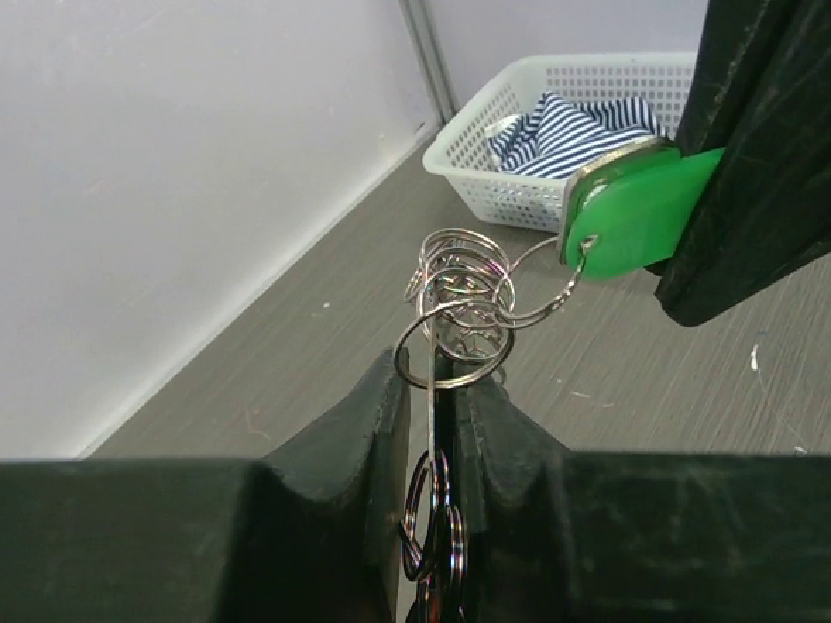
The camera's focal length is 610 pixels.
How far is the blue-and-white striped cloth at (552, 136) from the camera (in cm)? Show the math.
True size ≈ 18.9 cm
Edges: (499, 160), (639, 98)
Size in the image = √((639 − 499)² + (160 − 98)²) = 153 px
Depth = focal length × true size / size in the image = 610 × 18.9 / 153 = 75.4 cm
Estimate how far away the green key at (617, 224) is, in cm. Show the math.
True size ≈ 2.5 cm
Edges: (591, 278), (660, 138)
Size in the image = √((660 − 591)² + (278 − 138)²) = 156 px
Depth = focal length × true size / size in the image = 610 × 2.5 / 156 = 9.8 cm
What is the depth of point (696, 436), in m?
0.480
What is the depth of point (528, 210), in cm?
67.2
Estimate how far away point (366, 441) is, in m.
0.087
